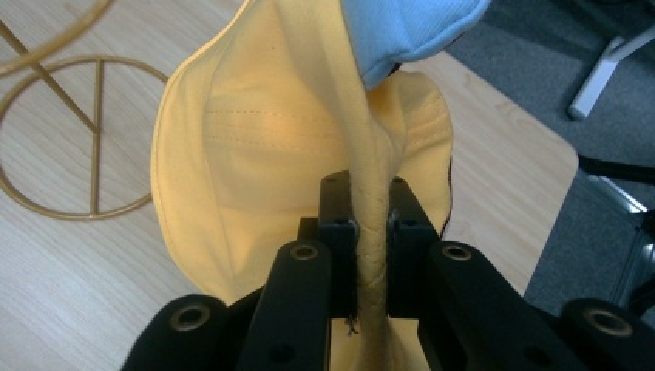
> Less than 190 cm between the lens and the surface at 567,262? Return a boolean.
true
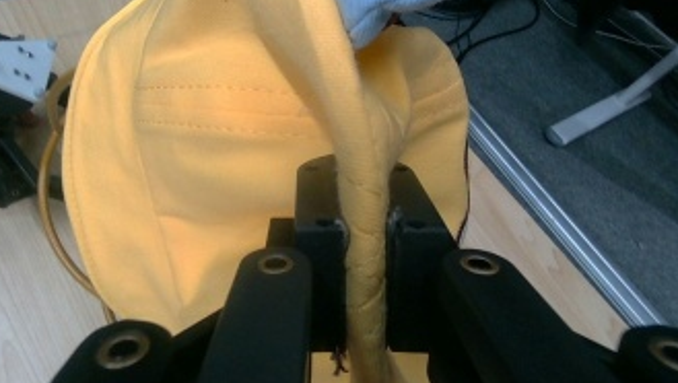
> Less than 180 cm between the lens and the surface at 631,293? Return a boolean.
true
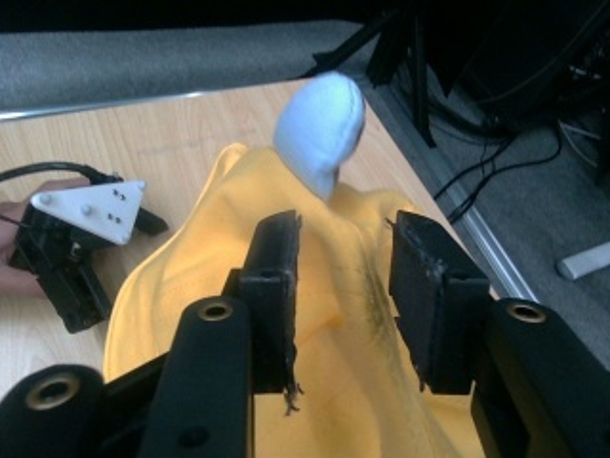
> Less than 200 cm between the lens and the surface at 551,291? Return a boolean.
true
